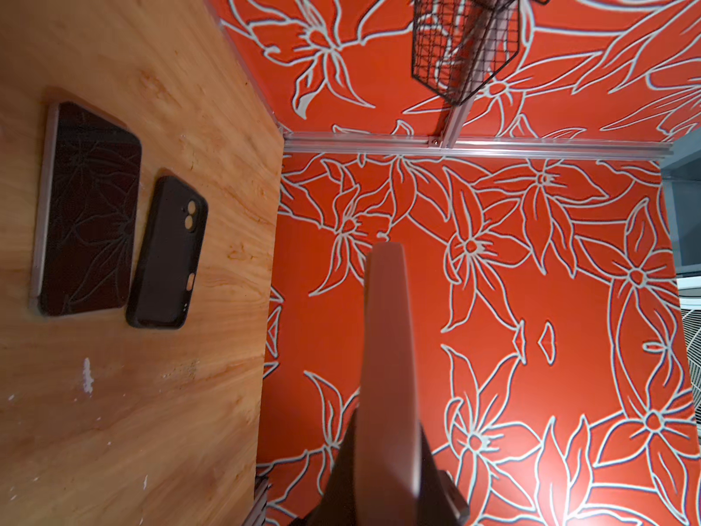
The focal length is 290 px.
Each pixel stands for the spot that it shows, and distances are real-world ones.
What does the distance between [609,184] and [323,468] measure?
91.9 cm

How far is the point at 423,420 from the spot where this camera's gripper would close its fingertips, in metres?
0.642

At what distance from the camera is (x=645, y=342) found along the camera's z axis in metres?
0.612

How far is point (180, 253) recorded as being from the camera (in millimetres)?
359

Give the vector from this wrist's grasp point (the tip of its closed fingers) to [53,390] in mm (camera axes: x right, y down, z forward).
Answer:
(-224, 39, 146)

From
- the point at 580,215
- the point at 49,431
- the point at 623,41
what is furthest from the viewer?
the point at 580,215

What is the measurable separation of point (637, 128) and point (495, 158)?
11.85 inches

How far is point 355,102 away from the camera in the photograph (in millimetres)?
607

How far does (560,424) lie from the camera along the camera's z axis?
24.18 inches

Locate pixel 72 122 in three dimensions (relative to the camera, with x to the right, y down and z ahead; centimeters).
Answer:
(-20.4, -9.7, 23.6)

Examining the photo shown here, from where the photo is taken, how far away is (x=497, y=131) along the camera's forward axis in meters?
0.658

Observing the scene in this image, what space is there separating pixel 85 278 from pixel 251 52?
430mm

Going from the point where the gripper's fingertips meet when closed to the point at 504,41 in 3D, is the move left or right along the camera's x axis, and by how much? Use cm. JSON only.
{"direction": "right", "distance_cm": 21.5}

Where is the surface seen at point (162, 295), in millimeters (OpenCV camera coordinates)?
(-198, 31, 336)

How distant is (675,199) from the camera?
1.982m

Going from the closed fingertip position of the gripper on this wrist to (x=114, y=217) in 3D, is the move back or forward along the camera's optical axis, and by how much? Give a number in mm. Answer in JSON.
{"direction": "forward", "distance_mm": 179}

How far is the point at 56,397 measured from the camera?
24.4cm

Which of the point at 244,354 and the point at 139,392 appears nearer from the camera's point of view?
the point at 139,392

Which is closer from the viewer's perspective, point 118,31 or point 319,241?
point 118,31

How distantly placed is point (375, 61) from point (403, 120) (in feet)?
0.566

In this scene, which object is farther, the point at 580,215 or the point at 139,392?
the point at 580,215

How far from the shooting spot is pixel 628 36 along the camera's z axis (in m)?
0.395

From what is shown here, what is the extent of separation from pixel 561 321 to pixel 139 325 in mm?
765

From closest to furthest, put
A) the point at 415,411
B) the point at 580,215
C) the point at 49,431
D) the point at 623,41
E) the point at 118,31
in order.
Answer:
the point at 415,411 < the point at 49,431 < the point at 118,31 < the point at 623,41 < the point at 580,215

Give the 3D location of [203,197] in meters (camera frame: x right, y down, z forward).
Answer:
(-0.182, -0.078, 0.386)

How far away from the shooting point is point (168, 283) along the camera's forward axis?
344 millimetres

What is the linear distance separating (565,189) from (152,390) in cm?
86.3
